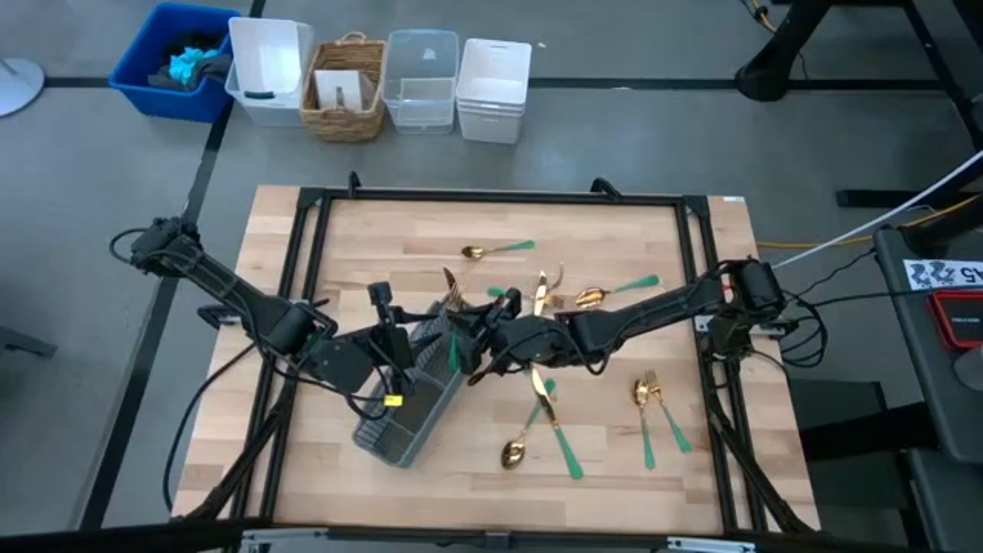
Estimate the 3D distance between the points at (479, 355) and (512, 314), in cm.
12.2
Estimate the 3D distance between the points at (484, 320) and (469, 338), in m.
0.08
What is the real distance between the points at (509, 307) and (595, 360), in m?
0.19
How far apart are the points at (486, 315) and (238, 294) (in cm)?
37.6
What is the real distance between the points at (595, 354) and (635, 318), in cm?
8.1
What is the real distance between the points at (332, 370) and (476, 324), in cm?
26.1
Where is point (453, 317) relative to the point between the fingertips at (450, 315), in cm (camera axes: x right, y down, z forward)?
0.7, 0.1, -1.7
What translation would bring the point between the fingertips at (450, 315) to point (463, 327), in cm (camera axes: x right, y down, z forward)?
2.3, 1.9, -2.3
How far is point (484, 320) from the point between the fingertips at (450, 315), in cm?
6.5
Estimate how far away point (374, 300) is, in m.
0.74
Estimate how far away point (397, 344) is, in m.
0.68
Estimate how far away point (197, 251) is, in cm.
67.2
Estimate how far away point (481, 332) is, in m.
0.81
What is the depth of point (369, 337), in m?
0.71
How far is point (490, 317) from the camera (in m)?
0.83
